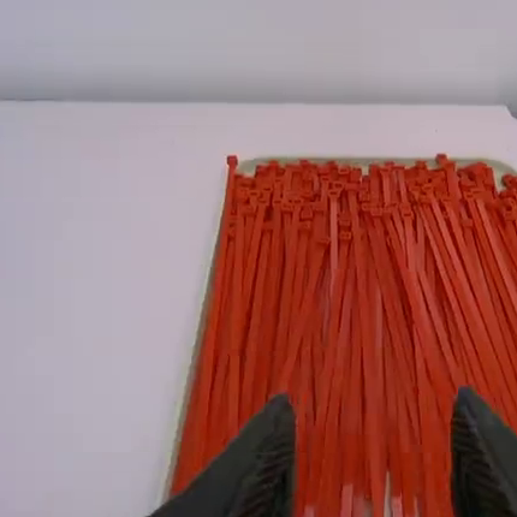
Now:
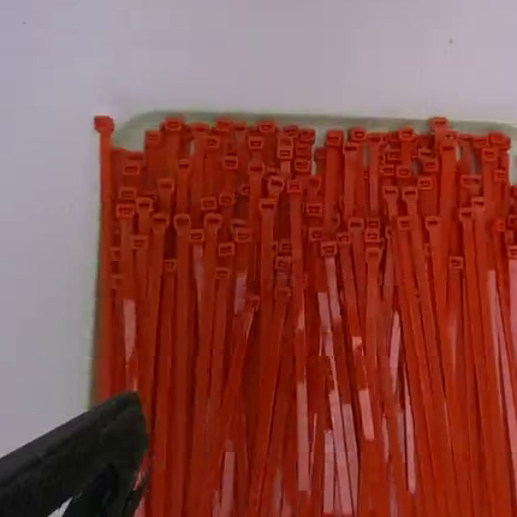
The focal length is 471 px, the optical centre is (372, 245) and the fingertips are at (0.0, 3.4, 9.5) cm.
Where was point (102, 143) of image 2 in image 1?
[230, 170]
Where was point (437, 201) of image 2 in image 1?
[447, 193]
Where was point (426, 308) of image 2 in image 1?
[449, 242]
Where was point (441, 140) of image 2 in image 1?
[445, 163]
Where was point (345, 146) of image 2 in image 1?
[382, 169]
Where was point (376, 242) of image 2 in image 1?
[409, 210]
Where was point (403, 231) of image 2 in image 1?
[426, 204]
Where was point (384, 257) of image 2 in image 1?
[414, 220]
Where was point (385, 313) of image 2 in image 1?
[420, 249]
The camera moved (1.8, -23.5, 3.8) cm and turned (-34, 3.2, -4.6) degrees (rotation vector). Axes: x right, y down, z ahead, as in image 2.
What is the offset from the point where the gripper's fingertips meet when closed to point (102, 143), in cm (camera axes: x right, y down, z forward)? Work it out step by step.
Match in image 1: (230, 170)
Lens distortion: small
Corrected for the turn = (230, 170) rotated by (34, -3.2, 4.6) degrees = (165, -222)
Disparity in y = -222 - 143 = -365 px
Pixels from centre = -222 - 245 = -467 px
Depth = (focal length * move down - pixels from centre * move ahead) / disparity = (471 * (-23.5) - (-467) * 3.8) / (-365) = (-11068.5 - (-1774.6)) / (-365) = -9293.9 / (-365) = 25.5 cm
Right of the camera = (x - centre x) * depth / focal length = (102 - 372) * 25.5 / 471 = -14.6 cm
Down from the camera = (y - centre y) * depth / focal length = (143 - 245) * 25.5 / 471 = -5.5 cm
From the fingertips = (right, down, depth) - fingertips = (-14.6, -5.5, 25.5) - (0.0, 3.4, 9.5) = (-14.6, -8.9, 16.0) cm
Between the fingers? no
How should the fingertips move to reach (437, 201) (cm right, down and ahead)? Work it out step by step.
Match in image 1: (447, 193)
Lens distortion: small
Corrected for the turn = (447, 193) rotated by (34, -3.2, 4.6) degrees = (456, -144)
Disparity in y = -144 - 201 = -345 px
Pixels from centre = -144 - 245 = -389 px
Depth = (focal length * move down - pixels from centre * move ahead) / disparity = (471 * (-23.5) - (-389) * 3.8) / (-345) = (-11068.5 - (-1478.2)) / (-345) = -9590.3 / (-345) = 27.8 cm
Right of the camera = (x - centre x) * depth / focal length = (437 - 372) * 27.8 / 471 = 3.8 cm
Down from the camera = (y - centre y) * depth / focal length = (201 - 245) * 27.8 / 471 = -2.6 cm
From the fingertips = (right, down, depth) - fingertips = (3.8, -2.6, 27.8) - (0.0, 3.4, 9.5) = (3.8, -6.0, 18.3) cm
Between the fingers? no
